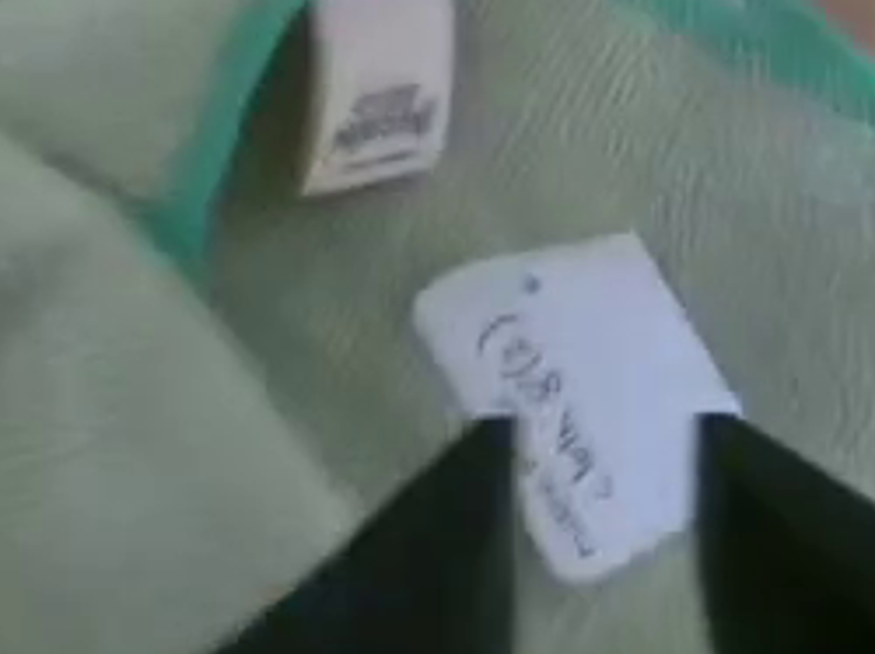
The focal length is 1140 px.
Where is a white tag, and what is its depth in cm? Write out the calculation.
Pixel: (575, 393)
Endpoints: (514, 252), (670, 533)
Span in the image = √((670 − 514)² + (533 − 252)²) = 321 px
Actual span ≈ 5.1 cm
Distance from the camera = focal length × actual span ÷ span in the image = 1140 × 5.1 ÷ 321 = 18.1 cm
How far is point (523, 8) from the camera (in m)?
0.189
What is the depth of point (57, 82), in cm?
17.5
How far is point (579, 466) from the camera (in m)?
0.179
